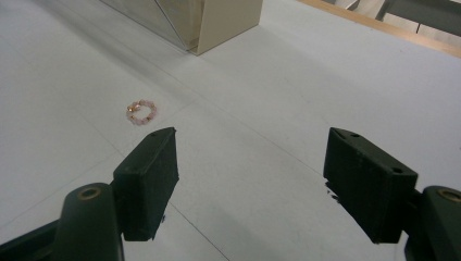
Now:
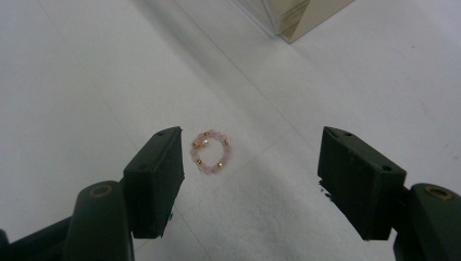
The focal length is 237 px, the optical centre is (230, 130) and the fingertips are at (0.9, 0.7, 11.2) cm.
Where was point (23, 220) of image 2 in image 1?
out of view
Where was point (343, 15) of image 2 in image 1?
[232, 41]
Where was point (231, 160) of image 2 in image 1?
[156, 116]
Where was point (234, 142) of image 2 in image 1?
[159, 106]
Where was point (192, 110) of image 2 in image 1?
[128, 91]
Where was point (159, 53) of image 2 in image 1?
[103, 65]
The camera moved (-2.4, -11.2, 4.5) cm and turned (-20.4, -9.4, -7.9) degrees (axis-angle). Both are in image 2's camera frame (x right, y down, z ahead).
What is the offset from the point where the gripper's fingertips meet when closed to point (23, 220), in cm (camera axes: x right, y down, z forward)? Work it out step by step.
In image 1: out of view, so can't triangulate
Estimated depth ≈ 14.0 cm
Right of the camera = (x − centre x) × depth ÷ focal length = (23 − 230) × 14.0 ÷ 237 = -12.2 cm
Down from the camera = (y − centre y) × depth ÷ focal length = (220 − 130) × 14.0 ÷ 237 = 5.3 cm
Offset = (right, down, depth) − fingertips = (-12.2, 5.3, 14.0) − (0.9, 0.7, 11.2) = (-13.1, 4.6, 2.8) cm
If I closed now, would that point be between the fingertips? no
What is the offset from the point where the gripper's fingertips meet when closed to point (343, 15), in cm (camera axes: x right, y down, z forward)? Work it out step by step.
In image 1: (232, 41)
Lens distortion: small
With the camera's turn undone = (232, 41) rotated by (20.4, 9.4, 7.9) degrees = (299, -75)
Shift in y = -75 − 15 = -90 px
Pixels from centre = -75 − 130 = -205 px
Depth = (focal length × move down − pixels from centre × move ahead) ÷ shift = (237 × (-11.2) − (-205) × 4.5) ÷ (-90) = (-2654.4 − (-922.5)) ÷ (-90) = -1731.9 ÷ (-90) = 19.2 cm
Right of the camera = (x − centre x) × depth ÷ focal length = (343 − 230) × 19.2 ÷ 237 = 9.2 cm
Down from the camera = (y − centre y) × depth ÷ focal length = (15 − 130) × 19.2 ÷ 237 = -9.3 cm
Offset = (right, down, depth) − fingertips = (9.2, -9.3, 19.2) − (0.9, 0.7, 11.2) = (8.3, -10.0, 8.0) cm
If I closed now, would that point be between the fingertips? no
